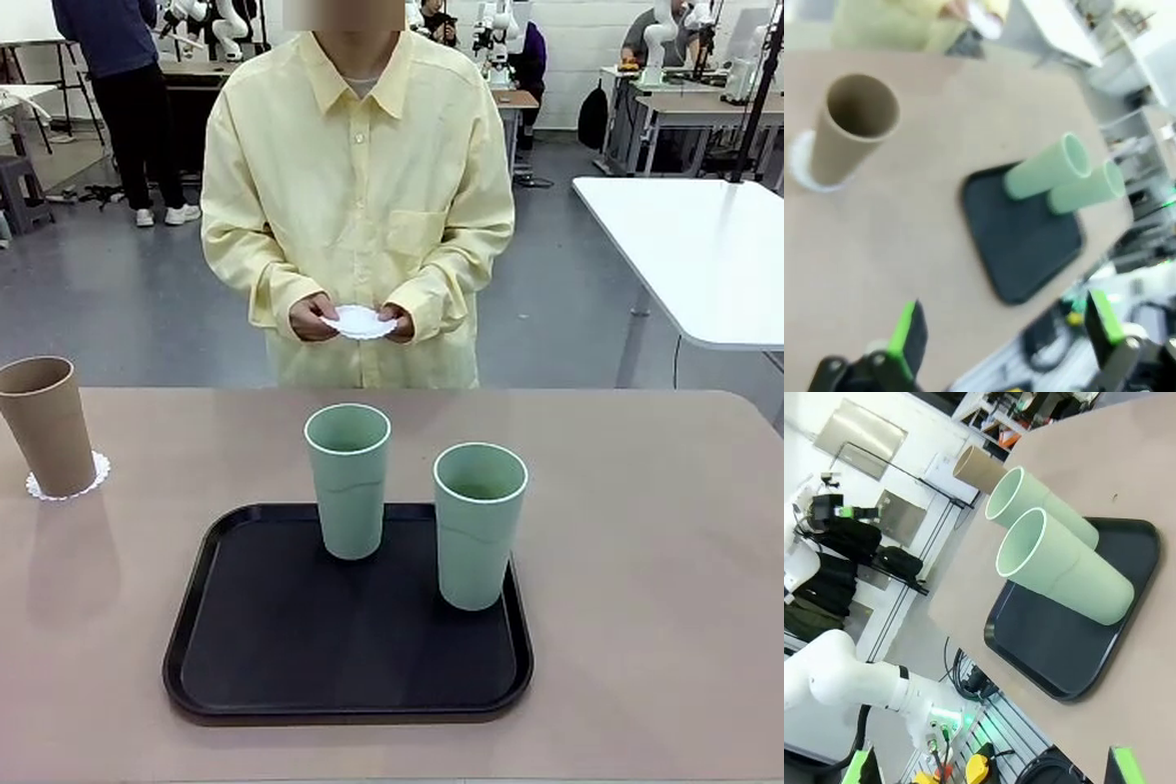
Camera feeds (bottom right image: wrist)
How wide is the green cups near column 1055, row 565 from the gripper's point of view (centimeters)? Around 7.2 cm
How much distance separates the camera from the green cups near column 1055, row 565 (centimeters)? Around 42.8 cm
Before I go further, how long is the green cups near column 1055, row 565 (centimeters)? Around 17.3 cm
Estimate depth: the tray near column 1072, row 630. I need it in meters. Around 0.575 m
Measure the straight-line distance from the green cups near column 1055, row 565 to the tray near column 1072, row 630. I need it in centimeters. Around 16.8 cm
